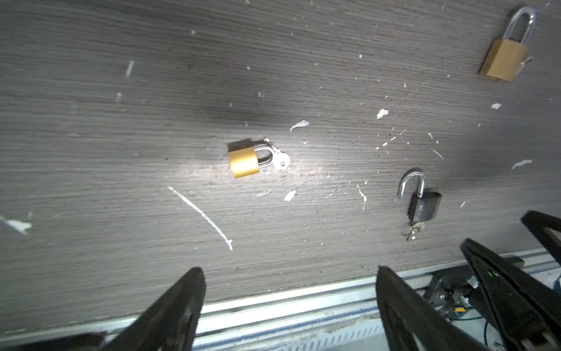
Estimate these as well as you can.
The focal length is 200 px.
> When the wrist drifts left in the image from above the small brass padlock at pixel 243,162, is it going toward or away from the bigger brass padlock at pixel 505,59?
Away from
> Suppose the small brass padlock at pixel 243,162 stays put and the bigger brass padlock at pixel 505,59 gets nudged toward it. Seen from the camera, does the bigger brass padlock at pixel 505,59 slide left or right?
Left
